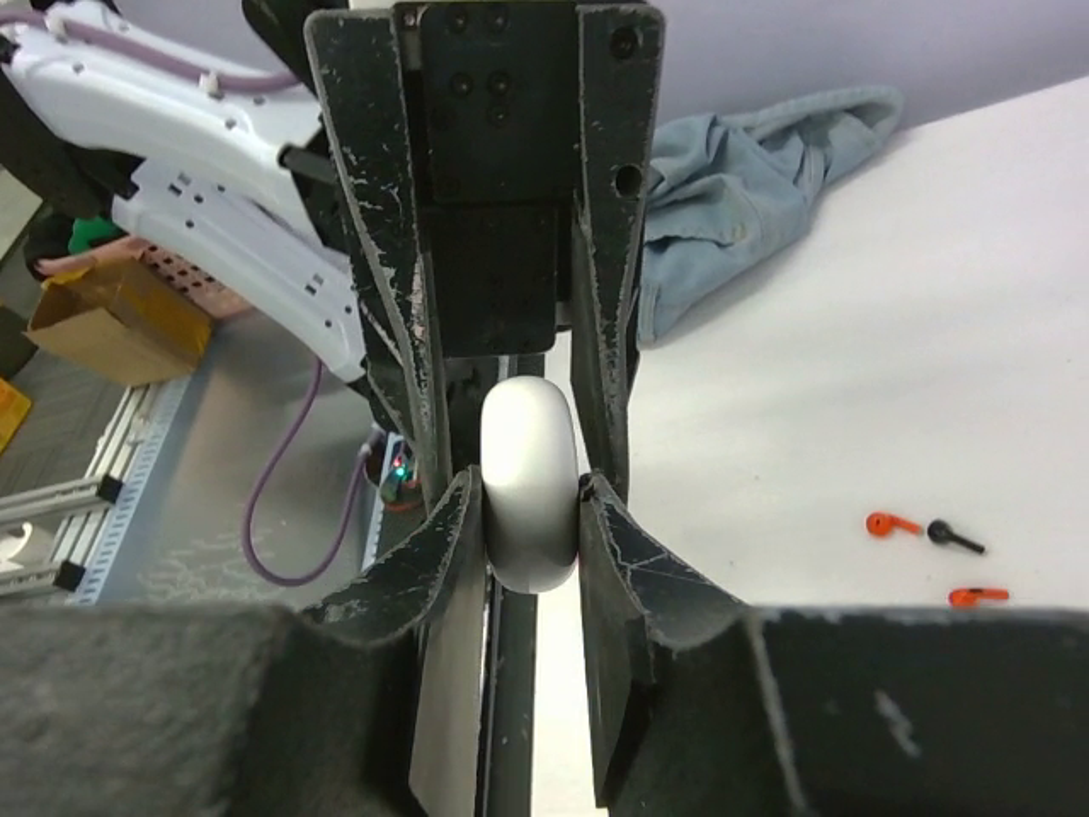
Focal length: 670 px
the white earbud physical width (mm) = 19
the white earbud z distance from camera (mm) = 133
length estimate for the white earbud (mm) = 46
